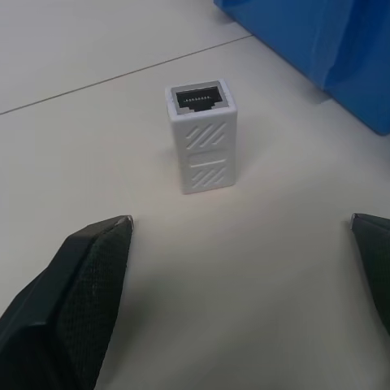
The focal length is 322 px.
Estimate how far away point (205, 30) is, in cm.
19.3
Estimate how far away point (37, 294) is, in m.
0.061
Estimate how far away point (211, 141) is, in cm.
9.9
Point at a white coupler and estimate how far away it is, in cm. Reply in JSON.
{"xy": [201, 135], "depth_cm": 9.7}
